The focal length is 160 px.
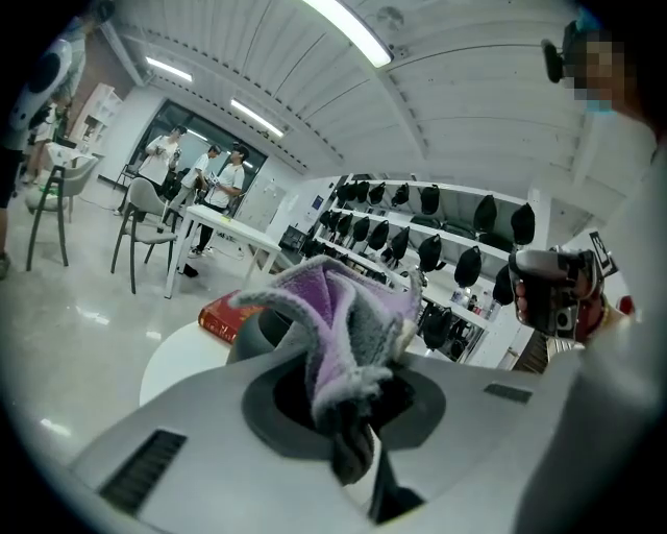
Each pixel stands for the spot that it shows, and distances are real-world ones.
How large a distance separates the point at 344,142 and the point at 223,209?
244.0cm

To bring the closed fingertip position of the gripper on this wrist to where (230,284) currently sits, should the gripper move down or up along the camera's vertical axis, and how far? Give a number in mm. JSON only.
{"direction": "down", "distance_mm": 196}

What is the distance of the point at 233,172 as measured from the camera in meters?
1.707

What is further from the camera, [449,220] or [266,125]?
[266,125]

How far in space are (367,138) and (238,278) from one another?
9.888ft

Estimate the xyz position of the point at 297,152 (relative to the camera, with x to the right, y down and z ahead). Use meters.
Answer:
(-1.077, -3.077, 3.723)

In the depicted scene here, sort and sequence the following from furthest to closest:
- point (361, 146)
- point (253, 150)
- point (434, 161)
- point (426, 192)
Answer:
point (253, 150)
point (361, 146)
point (434, 161)
point (426, 192)

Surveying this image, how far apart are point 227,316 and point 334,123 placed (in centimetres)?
313.6

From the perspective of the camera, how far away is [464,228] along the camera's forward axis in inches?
40.97

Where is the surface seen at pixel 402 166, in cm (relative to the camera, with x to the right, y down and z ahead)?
(109.3, -162.9, 224.4)

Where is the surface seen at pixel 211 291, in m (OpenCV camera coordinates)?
(-1.331, 0.286, 1.393)

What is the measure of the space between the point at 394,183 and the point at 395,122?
115.7 centimetres

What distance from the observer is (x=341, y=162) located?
10.381 feet

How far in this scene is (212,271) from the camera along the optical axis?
1749 mm

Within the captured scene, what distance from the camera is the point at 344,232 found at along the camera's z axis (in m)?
1.634

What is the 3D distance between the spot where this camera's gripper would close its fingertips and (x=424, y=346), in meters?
1.425

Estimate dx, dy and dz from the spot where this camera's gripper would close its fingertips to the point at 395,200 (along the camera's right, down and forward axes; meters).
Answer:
(0.518, -0.625, 1.193)

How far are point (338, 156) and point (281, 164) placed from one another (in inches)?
81.23

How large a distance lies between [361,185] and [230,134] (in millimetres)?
4440

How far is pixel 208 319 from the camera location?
0.279 meters

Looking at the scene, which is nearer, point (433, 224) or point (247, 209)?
point (433, 224)

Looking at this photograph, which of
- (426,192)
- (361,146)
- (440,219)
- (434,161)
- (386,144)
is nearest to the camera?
(426,192)

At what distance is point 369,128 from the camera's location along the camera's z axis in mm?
1961

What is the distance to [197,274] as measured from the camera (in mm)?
1475

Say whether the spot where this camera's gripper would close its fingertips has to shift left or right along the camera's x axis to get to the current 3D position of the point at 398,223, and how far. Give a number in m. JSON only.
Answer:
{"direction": "right", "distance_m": 0.511}

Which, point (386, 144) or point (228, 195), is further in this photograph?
point (386, 144)

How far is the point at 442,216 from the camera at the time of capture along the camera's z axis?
1.489 meters
